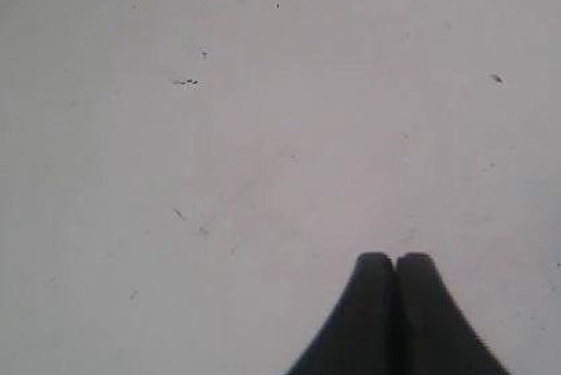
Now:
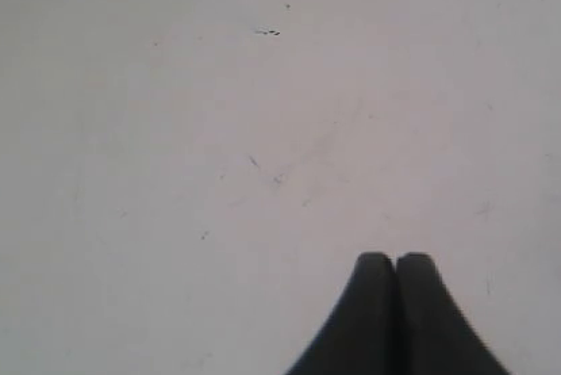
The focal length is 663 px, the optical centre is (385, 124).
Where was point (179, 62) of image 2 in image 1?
[97, 120]
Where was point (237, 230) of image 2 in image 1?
[166, 286]
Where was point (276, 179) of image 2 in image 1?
[203, 229]
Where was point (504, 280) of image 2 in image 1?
hidden
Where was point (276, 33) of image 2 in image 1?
[194, 82]
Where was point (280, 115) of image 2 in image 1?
[203, 164]
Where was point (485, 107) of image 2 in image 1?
[402, 136]
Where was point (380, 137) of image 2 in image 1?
[303, 176]
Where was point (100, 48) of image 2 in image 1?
[17, 113]
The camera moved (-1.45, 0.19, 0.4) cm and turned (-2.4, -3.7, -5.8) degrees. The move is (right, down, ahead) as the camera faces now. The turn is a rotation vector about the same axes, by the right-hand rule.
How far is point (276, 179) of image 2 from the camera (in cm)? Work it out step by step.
Same point in image 1: (203, 229)
Lens distortion: small
With the camera's turn undone = (203, 229) rotated by (2.4, 3.7, 5.8) degrees = (241, 183)
Parallax in x = 241 − 276 = -35 px
Pixels from centre = 241 − 385 = -144 px
Depth = (focal length × move right − pixels from centre × move ahead) ÷ parallax = (663 × (-1.45) − (-144) × 0.4) ÷ (-35) = (-961.35 − (-57.6)) ÷ (-35) = -903.75 ÷ (-35) = 25.8 cm
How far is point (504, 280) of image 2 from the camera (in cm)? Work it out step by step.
Same point in image 1: hidden, so can't triangulate
Depth by eye ≈ 21.2 cm
